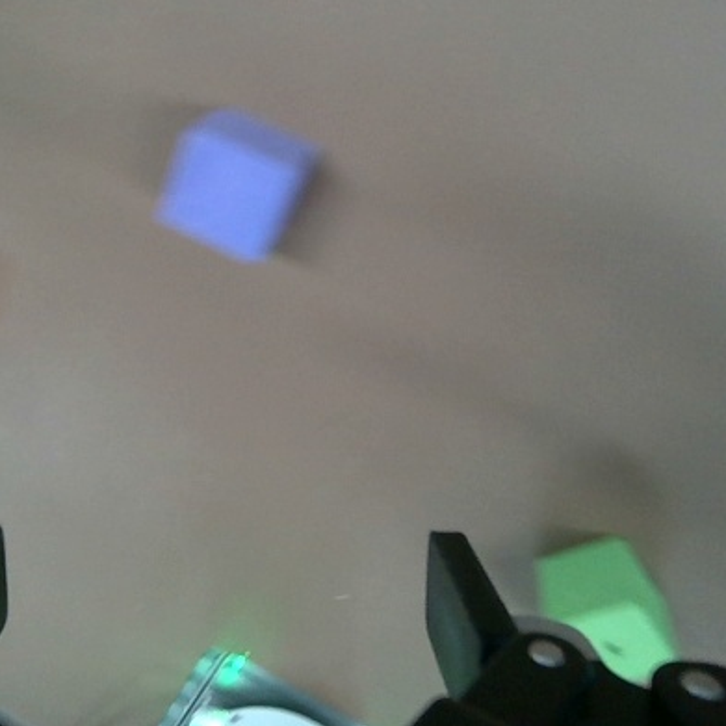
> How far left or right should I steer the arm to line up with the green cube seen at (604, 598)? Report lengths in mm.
Right 222mm
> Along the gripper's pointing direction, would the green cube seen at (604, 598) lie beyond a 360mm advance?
No
